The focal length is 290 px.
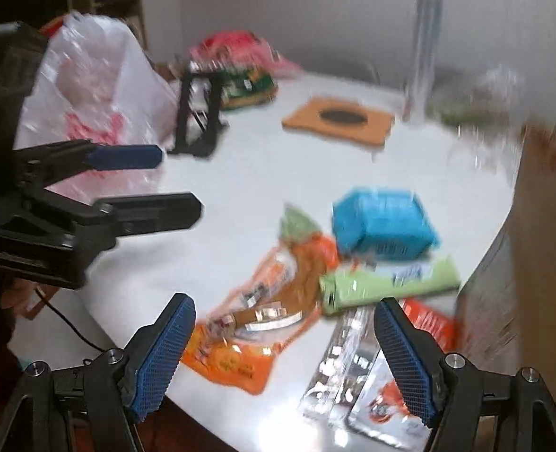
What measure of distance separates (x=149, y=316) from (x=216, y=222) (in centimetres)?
13.1

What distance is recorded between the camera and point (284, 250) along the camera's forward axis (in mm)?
291

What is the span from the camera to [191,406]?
17.7cm

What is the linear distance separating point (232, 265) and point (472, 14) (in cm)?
119.9

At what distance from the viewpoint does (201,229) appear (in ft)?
1.035

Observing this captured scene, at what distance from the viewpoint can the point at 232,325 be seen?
213 millimetres

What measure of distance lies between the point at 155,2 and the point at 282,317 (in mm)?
1733

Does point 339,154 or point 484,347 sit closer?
point 484,347

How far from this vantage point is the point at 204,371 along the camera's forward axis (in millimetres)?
194

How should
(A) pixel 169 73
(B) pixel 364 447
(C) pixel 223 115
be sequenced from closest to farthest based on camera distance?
(B) pixel 364 447
(C) pixel 223 115
(A) pixel 169 73

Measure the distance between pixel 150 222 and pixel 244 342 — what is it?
0.395 ft

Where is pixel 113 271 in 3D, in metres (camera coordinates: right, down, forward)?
(-0.174, 0.048, 0.271)

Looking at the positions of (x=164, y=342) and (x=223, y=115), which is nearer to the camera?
(x=164, y=342)

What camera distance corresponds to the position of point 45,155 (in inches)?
5.82

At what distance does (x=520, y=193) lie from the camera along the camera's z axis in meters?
0.142

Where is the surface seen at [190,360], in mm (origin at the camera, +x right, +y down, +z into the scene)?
(-68, 104, 201)

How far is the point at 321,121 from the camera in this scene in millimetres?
509

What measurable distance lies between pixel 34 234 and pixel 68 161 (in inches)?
3.63

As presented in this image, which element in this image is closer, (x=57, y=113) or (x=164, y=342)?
(x=164, y=342)

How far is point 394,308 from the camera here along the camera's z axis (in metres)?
0.104

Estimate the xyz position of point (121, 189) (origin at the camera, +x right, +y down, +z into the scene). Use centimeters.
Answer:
(-17.5, -4.0, 29.1)

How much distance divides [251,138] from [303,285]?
30.8 centimetres

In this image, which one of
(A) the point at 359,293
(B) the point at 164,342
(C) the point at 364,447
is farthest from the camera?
(A) the point at 359,293
